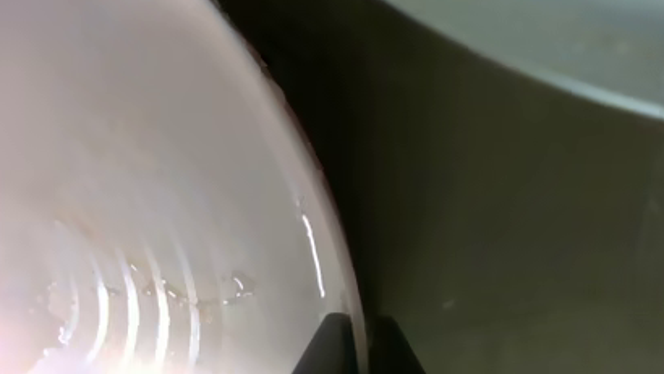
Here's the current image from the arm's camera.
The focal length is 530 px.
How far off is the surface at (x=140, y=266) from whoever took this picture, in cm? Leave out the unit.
11.9
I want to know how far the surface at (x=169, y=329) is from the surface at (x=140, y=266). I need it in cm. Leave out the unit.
1.7
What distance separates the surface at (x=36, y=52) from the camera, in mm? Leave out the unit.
105
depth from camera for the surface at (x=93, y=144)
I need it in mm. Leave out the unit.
110
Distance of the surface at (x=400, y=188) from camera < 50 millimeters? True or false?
False.
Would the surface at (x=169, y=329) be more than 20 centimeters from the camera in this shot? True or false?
False.
